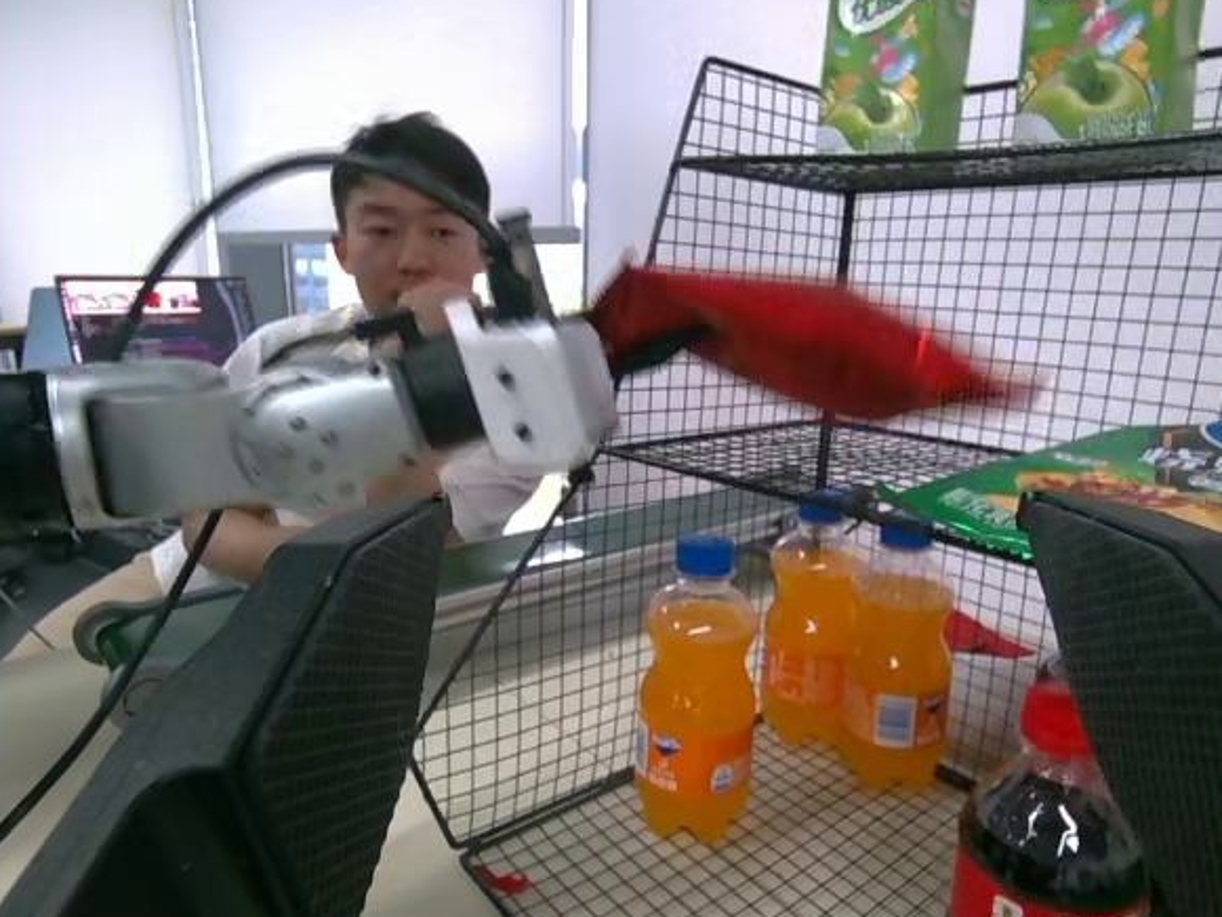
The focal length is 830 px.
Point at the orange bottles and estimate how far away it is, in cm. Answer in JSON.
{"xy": [697, 697], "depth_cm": 41.3}
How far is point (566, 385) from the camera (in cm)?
26.2
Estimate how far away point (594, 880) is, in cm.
40.7
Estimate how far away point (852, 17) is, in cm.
44.4
